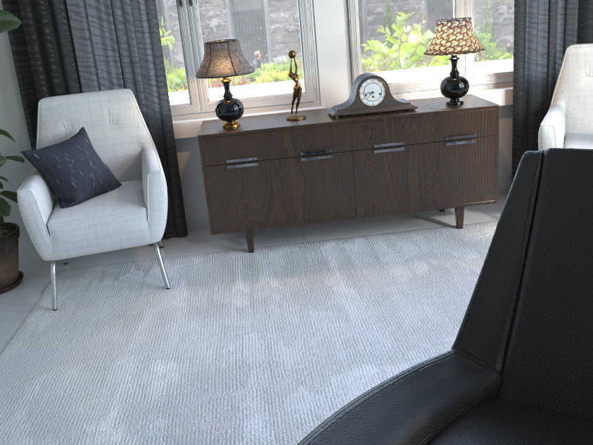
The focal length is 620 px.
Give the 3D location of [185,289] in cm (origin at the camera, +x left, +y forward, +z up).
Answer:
(48, 271, -29)

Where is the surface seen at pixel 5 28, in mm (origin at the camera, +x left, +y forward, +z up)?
(1191, 2517, 793)

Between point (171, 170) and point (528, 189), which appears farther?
point (171, 170)

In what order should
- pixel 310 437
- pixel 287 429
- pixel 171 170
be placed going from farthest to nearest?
pixel 171 170 → pixel 287 429 → pixel 310 437

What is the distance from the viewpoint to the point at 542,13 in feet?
10.2

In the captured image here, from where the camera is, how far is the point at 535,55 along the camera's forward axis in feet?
10.4

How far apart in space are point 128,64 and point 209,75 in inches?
19.9

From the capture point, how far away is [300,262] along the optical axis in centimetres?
288

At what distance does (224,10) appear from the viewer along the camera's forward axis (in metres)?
3.11

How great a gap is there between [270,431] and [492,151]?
1.79 m

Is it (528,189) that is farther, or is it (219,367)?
(219,367)

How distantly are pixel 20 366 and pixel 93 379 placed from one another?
32cm

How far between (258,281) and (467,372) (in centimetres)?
155

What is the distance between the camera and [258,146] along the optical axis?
283 cm

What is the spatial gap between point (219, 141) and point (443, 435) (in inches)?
75.1

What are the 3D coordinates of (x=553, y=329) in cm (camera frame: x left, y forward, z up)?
(-51, 123, -21)

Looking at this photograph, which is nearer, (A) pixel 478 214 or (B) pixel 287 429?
(B) pixel 287 429

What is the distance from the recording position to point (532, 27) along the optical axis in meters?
3.12

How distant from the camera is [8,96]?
3145 mm

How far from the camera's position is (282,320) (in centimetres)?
237

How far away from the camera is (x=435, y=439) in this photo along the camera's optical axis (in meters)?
1.17

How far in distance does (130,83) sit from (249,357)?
157 cm

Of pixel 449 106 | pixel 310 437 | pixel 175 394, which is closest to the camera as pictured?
pixel 310 437
